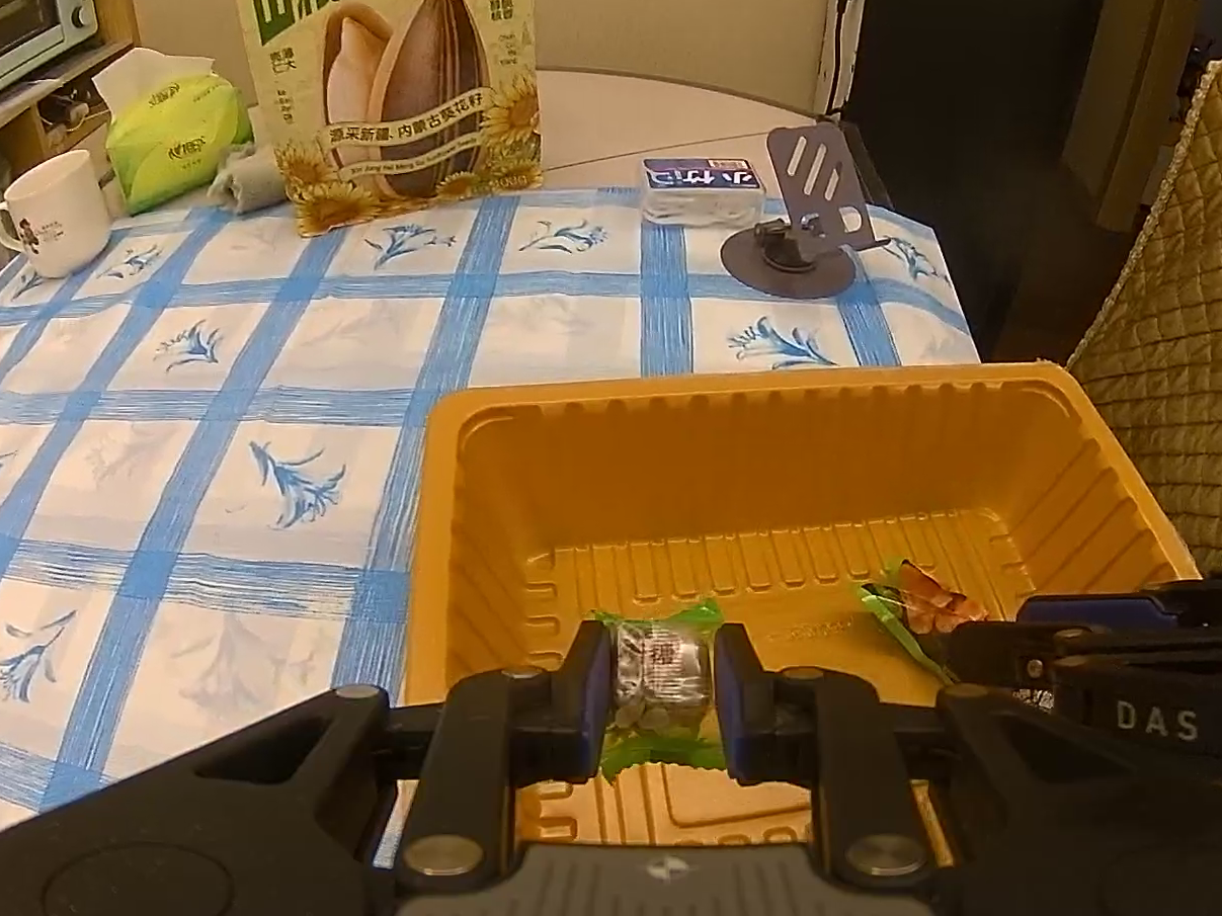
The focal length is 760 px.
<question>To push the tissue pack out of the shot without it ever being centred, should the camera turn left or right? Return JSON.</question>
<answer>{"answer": "right"}</answer>
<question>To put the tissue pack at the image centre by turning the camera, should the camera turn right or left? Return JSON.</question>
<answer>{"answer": "left"}</answer>
